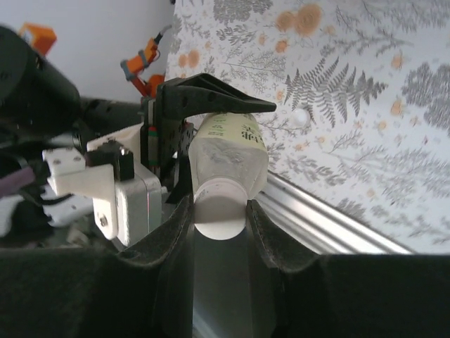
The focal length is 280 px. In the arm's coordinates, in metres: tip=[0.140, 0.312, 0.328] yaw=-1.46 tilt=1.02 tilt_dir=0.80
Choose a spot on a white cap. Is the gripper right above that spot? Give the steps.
White cap: at (219, 215)
Going straight down, the gripper lands at: (223, 203)
Offset right in the image: about 0.005 m
Offset up in the image: about -0.004 m
Image right, in the arm's axes = (cos(yaw), sin(yaw)) = (cos(-1.46), sin(-1.46)) = (0.111, -0.994)
Image up, in the arm's axes = (-sin(yaw), cos(yaw)) = (0.994, 0.111)
Move = offset right * image right + offset up * image up = 0.005 * (0.111, -0.994) + (-0.004) * (0.994, 0.111) = (-0.003, -0.005) m
New position = tip + move = (0.140, 0.312) + (-0.003, -0.005) = (0.137, 0.307) m
Distance to move = sqrt((-0.003)^2 + (-0.005)^2) = 0.006 m
Lined up (within 0.02 m)? 0.006 < 0.02, so yes
